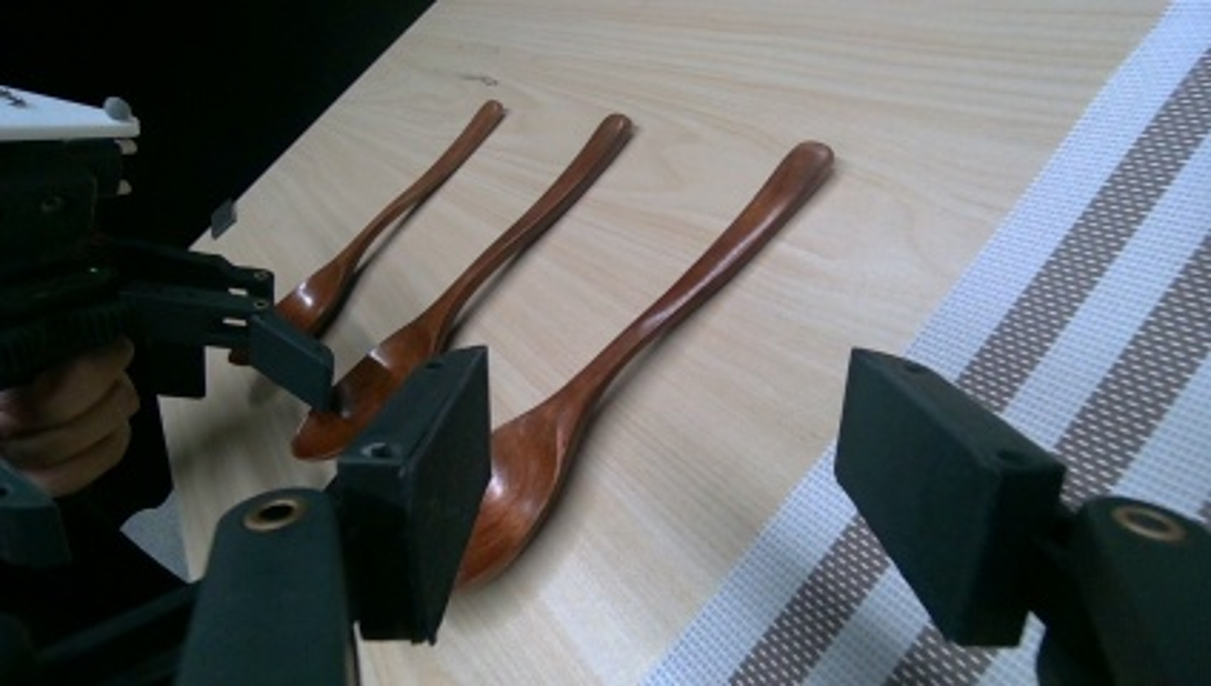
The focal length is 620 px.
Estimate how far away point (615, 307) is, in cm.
20.8
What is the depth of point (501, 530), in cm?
16.5
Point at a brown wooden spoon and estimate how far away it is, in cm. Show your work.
Location: (329, 427)
Edge pixels: (300, 456), (629, 127)
Span in pixels = √((629 − 300)² + (456 − 127)²) = 465 px
Actual span ≈ 17.9 cm
Distance = focal length × actual span / span in pixels = 620 × 17.9 / 465 = 23.9 cm
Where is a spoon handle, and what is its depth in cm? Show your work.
Location: (801, 172)
Edge pixels: (577, 405), (827, 146)
Span in pixels = √((827 − 577)² + (405 − 146)²) = 360 px
Actual span ≈ 11.0 cm
Distance = focal length × actual span / span in pixels = 620 × 11.0 / 360 = 18.9 cm
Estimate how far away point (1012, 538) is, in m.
0.07
